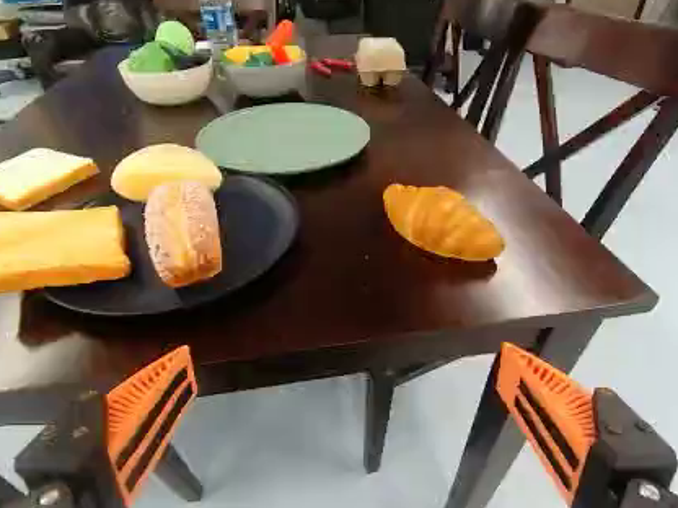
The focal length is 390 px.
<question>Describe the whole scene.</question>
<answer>A dark, shiny table holds several bread-like items, a black plate, a green plate and bowls of colorful food-shaped objects. Dark wooden chairs stand along the right side on a pale floor. Two orange gripper fingers reach in from the bottom corners.</answer>
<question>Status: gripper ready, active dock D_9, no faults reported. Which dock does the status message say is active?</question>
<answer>The active dock is D_9.</answer>
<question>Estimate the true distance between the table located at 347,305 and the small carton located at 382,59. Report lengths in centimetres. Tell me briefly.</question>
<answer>Best guess: 61.8 cm.</answer>
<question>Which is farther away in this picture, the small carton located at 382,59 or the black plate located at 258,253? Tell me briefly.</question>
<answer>It's the small carton.</answer>
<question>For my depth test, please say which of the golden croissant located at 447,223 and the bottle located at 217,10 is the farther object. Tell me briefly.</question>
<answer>My answer is the bottle.</answer>
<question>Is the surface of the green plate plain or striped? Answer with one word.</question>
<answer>Plain</answer>
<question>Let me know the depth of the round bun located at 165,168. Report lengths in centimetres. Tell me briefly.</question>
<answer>Close to 41.2 cm.</answer>
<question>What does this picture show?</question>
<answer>It shows a dark wooden table set with bread-like items, plates and bowls, with two orange gripper fingers in front of it.</answer>
